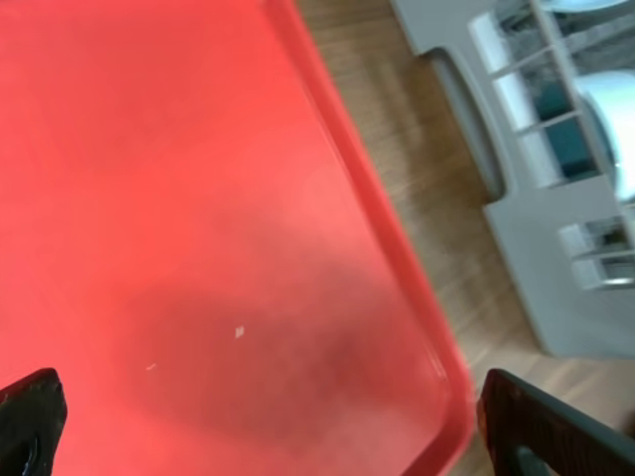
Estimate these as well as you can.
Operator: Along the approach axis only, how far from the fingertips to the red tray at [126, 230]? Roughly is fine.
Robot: About 150mm
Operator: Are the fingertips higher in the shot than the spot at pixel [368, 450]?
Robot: Yes
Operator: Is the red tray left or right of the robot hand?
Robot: Left
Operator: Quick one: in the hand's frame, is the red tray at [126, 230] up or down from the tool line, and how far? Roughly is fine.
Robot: 31mm down
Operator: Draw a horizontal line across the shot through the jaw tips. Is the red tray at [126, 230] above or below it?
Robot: Above
